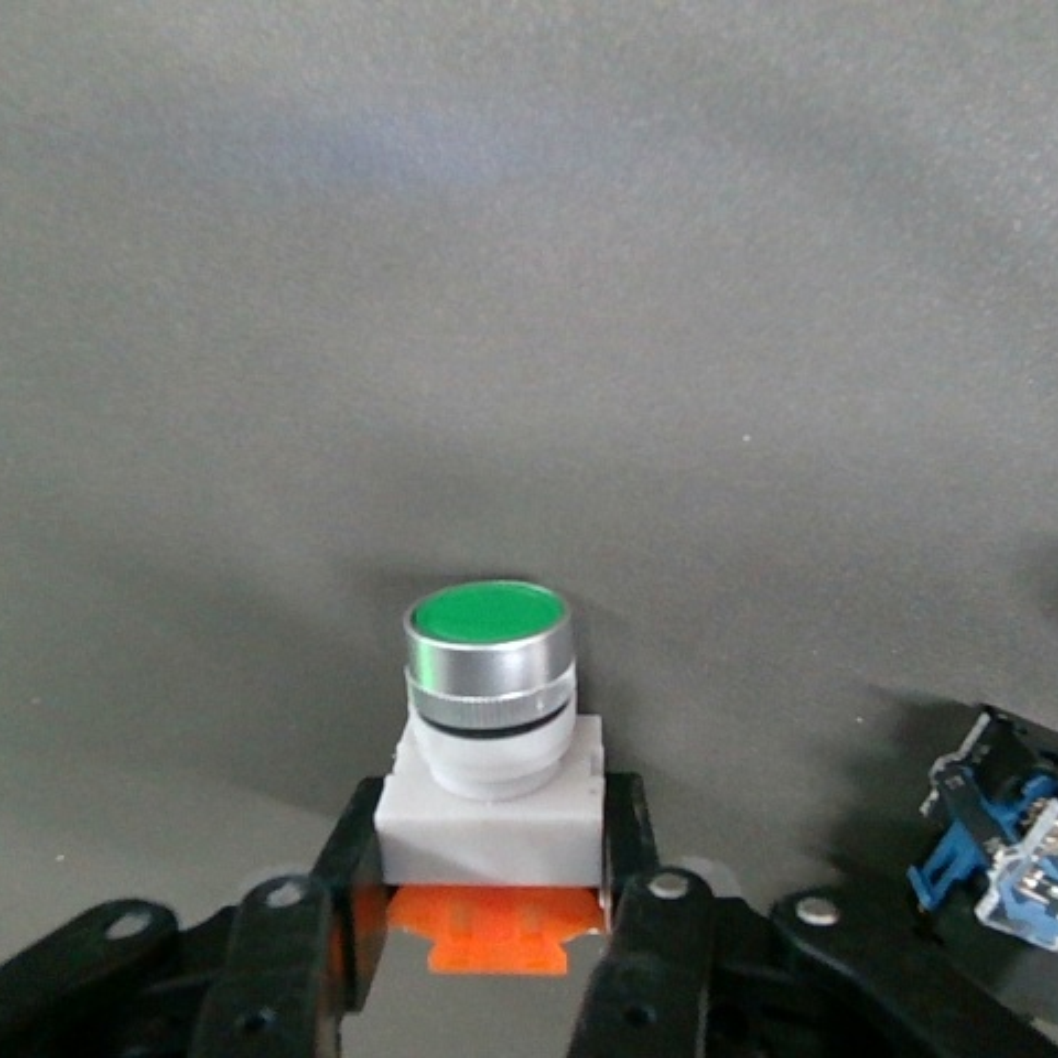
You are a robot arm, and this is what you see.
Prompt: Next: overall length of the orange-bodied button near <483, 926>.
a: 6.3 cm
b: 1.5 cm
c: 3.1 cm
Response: c

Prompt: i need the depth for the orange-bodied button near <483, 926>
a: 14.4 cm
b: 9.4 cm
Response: a

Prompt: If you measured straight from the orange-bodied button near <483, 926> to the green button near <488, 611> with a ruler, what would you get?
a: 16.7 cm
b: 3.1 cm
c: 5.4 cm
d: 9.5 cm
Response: c

